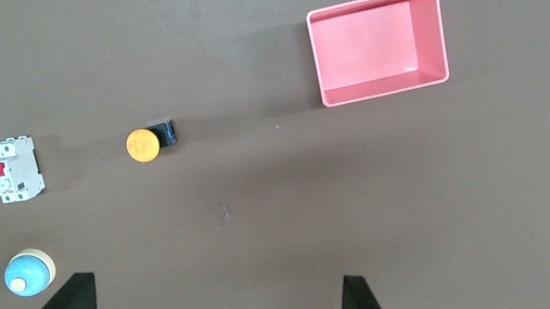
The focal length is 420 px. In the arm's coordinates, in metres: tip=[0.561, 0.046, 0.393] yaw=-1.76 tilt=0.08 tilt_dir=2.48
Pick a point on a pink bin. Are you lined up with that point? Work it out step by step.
Pink bin: at (376, 46)
Going straight down, the gripper lands at: (250, 124)
Offset right in the picture ≈ 0.160 m
Offset up in the picture ≈ 0.098 m
Picture right, in the arm's axes = (cos(yaw), sin(yaw)) = (cos(-1.76), sin(-1.76)) = (-0.188, -0.982)
Picture up, in the arm's axes = (-sin(yaw), cos(yaw)) = (0.982, -0.188)
Move = offset right × picture right + offset up × picture up = 0.160 × (-0.188, -0.982) + 0.098 × (0.982, -0.188) = (0.066, -0.176) m
New position = tip + move = (0.561, 0.046) + (0.066, -0.176) = (0.627, -0.130) m
Length of the move = √(0.066² + (-0.176)²) = 0.188 m
Lined up (within 0.02 m)? 0.188 ≥ 0.02, so no
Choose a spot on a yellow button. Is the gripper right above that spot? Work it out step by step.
Yellow button: at (143, 143)
Going straight down, the gripper lands at: (250, 124)
Offset right in the picture ≈ -0.120 m
Offset up in the picture ≈ -0.009 m
Picture right, in the arm's axes = (cos(yaw), sin(yaw)) = (cos(-1.76), sin(-1.76)) = (-0.188, -0.982)
Picture up, in the arm's axes = (-sin(yaw), cos(yaw)) = (0.982, -0.188)
Move = offset right × picture right + offset up × picture up = -0.120 × (-0.188, -0.982) + (-0.009) × (0.982, -0.188) = (0.014, 0.120) m
New position = tip + move = (0.561, 0.046) + (0.014, 0.120) = (0.575, 0.166) m
Length of the move = √(0.014² + 0.120²) = 0.121 m
Lined up (within 0.02 m)? 0.121 ≥ 0.02, so no
